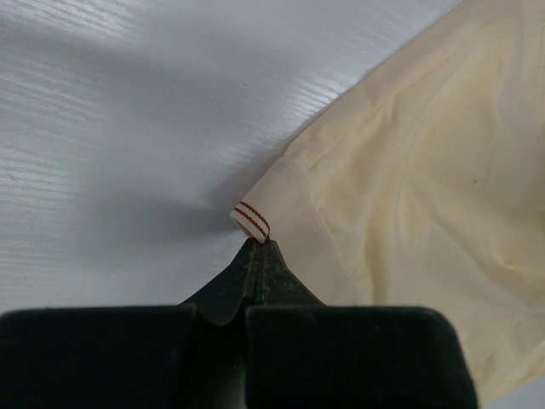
Does the spot at pixel (325, 249) lie beyond 7.1 cm of the camera? Yes or no? -> yes
Would you say the spot at pixel (496, 355) sits under 60 cm away from the camera? Yes or no? -> yes
Please tell me the depth of the spot at pixel (357, 245) as seen from the camera. Reply in plain English. -> The range from the camera to the spot at pixel (357, 245) is 17.6 cm.
Say the depth of the spot at pixel (444, 80). Reply in plain English. -> The distance between the lens and the spot at pixel (444, 80) is 16.3 cm.
Is the spot at pixel (272, 14) more than 6 cm from where the picture was taken? Yes or no? -> yes
Tell me how far it is between the spot at pixel (496, 355) and the spot at pixel (421, 139). Reply in plain English. -> The 3D distance between the spot at pixel (496, 355) and the spot at pixel (421, 139) comes to 21.1 cm.
